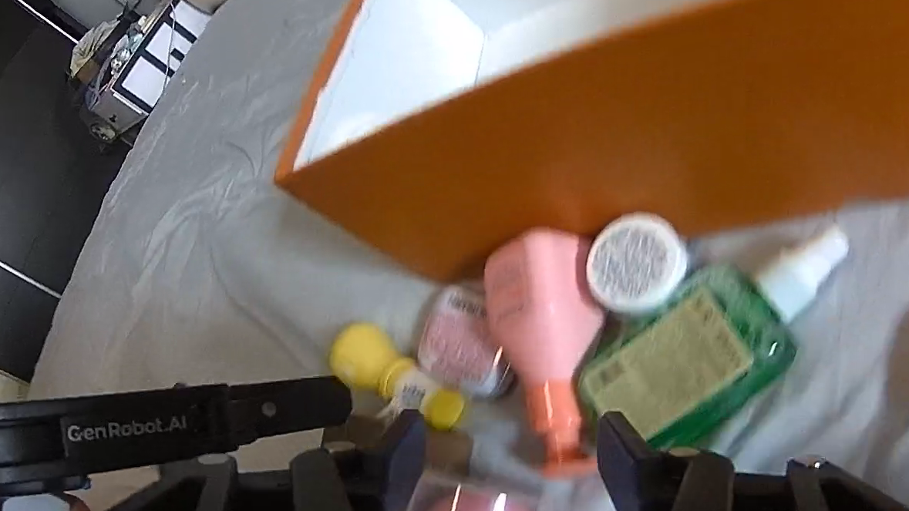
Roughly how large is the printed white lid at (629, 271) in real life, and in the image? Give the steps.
Real size ≈ 4.2 cm
Opposite edges: (603, 305), (668, 223)
Size in pixels = √((668 − 603)² + (305 − 223)²) = 105 px
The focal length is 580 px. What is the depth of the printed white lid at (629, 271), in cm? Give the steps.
Depth = focal length × real size / size in pixels = 580 × 4.2 / 105 = 23.2 cm
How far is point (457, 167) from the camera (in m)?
0.217
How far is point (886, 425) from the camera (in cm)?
17.4
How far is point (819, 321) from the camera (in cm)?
20.4
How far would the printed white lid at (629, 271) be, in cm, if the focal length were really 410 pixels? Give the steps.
Depth = focal length × real size / size in pixels = 410 × 4.2 / 105 = 16.4 cm
